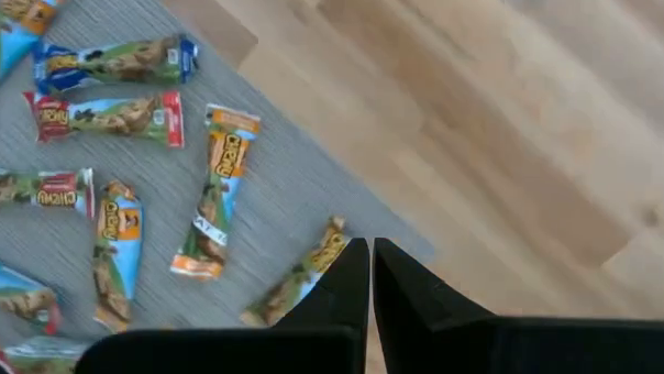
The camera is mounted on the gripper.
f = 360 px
- If you measured straight from the orange-ended bar @ 297,279 to point 303,97 with a ruler, what would you get? No need to be exact.
- 14 cm or so.
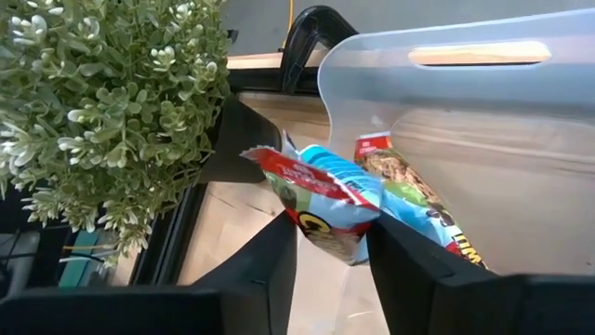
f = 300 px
- If you measured straight from point 355,207 to the red-and-blue granola bar @ 321,196 with a ruler, what would you get? No need to be exact.
- 1 cm or so.
